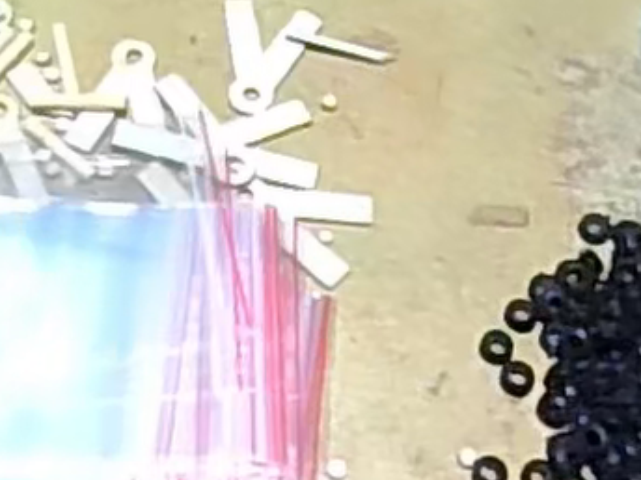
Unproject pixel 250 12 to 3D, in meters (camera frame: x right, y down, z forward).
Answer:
(-0.024, -0.077, 0.421)

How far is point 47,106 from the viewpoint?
1.297 ft

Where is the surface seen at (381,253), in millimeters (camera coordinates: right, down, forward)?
(18, 4, 388)

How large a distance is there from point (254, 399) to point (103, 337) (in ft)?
0.15

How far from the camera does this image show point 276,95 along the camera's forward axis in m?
0.41

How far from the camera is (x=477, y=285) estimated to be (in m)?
0.39

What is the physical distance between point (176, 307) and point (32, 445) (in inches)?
2.18

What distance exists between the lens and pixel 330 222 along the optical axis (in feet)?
1.27

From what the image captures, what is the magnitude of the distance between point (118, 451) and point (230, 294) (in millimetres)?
54

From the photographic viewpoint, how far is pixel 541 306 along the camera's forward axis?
38.0 cm

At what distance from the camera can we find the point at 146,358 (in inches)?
13.97

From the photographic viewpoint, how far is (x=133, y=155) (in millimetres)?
389

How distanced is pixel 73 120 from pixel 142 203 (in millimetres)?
39

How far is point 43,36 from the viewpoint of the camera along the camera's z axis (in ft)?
1.34

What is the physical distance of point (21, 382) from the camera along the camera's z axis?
1.142ft

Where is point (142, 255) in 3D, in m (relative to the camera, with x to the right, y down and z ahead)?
(-0.053, 0.005, 0.370)
